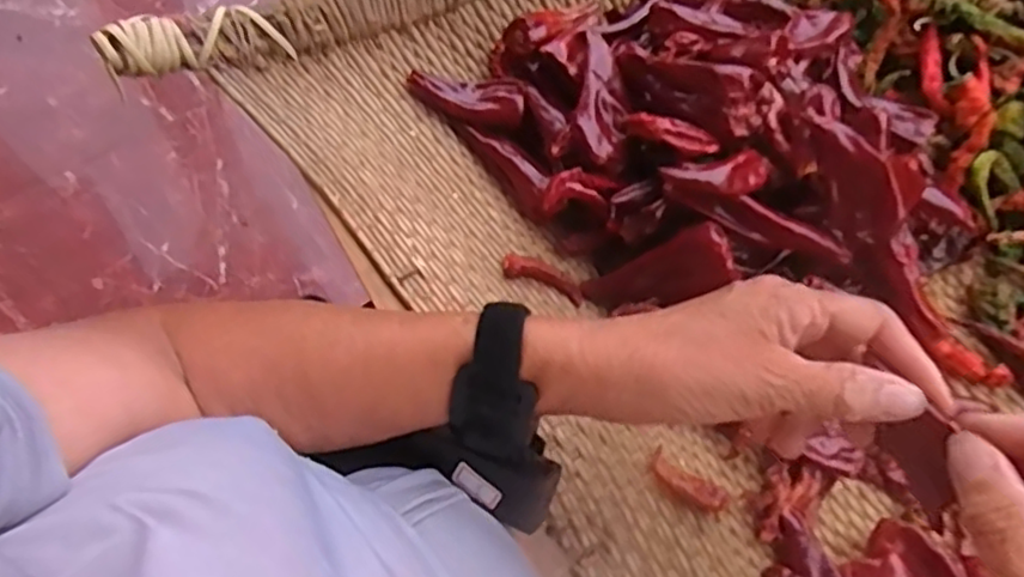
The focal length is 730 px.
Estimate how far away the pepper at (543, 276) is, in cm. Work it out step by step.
Opposite edges: (502, 262), (582, 295)
Physical size ≈ 5.3 cm
Size in pixels = sqrt((582 - 502)^2 + (295 - 262)^2) = 87 px
Depth = focal length * physical size / size in pixels = 730 * 5.3 / 87 = 44.5 cm
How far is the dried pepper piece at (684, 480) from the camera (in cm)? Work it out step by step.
Opposite edges: (651, 460), (726, 508)
Physical size ≈ 4.8 cm
Size in pixels = sqrt((726 - 651)^2 + (508 - 460)^2) = 89 px
Depth = focal length * physical size / size in pixels = 730 * 4.8 / 89 = 39.4 cm
